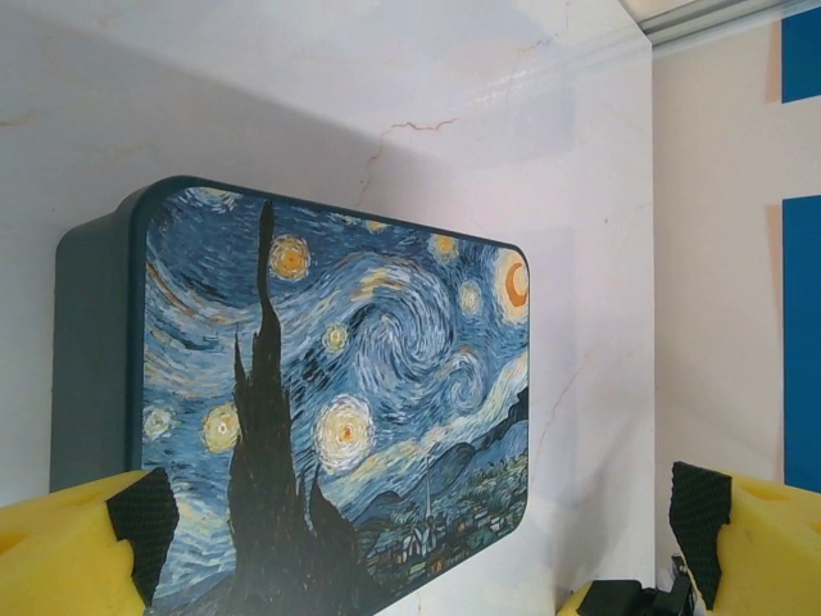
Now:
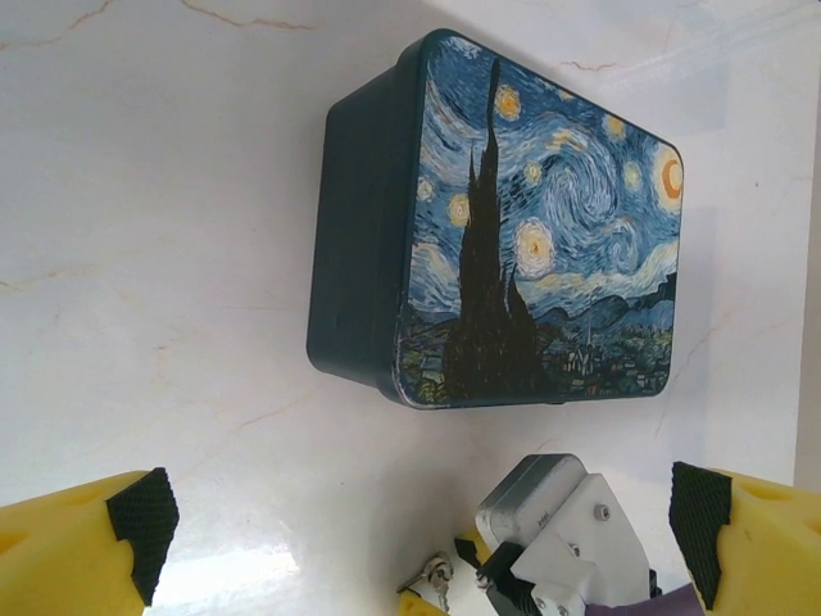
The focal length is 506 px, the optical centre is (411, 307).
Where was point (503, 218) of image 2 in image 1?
[295, 413]
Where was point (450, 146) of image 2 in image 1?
[199, 346]
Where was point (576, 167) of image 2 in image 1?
[397, 311]
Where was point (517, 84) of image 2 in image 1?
[303, 229]
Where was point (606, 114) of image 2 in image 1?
[432, 234]
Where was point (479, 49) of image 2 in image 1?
[237, 196]
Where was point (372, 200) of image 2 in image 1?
[96, 416]
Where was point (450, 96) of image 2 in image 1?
[193, 275]
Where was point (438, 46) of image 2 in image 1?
[164, 208]
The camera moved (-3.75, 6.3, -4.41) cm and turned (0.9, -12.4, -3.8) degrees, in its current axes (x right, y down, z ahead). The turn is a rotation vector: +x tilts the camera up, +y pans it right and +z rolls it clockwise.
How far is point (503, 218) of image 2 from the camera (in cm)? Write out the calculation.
In image 1: (295, 413)
Lens distortion: small
With the camera's turn undone = (295, 413) rotated by (-0.9, 12.4, 3.8) degrees = (399, 414)
Parallax in y = 414 - 218 = 196 px
Pixels from centre = 414 - 307 = 107 px
Depth = (focal length * move down - pixels from centre * move ahead) / parallax = (506 * 6.3 - 107 * (-4.41)) / 196 = (3187.8 - (-471.87)) / 196 = 3659.67 / 196 = 18.7 cm
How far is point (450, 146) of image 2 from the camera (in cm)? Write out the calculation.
In image 1: (199, 346)
Lens distortion: small
With the camera's turn undone = (199, 346) rotated by (-0.9, 12.4, 3.8) degrees = (316, 342)
Parallax in y = 342 - 146 = 196 px
Pixels from centre = 342 - 307 = 35 px
Depth = (focal length * move down - pixels from centre * move ahead) / parallax = (506 * 6.3 - 35 * (-4.41)) / 196 = (3187.8 - (-154.35)) / 196 = 3342.15 / 196 = 17.1 cm
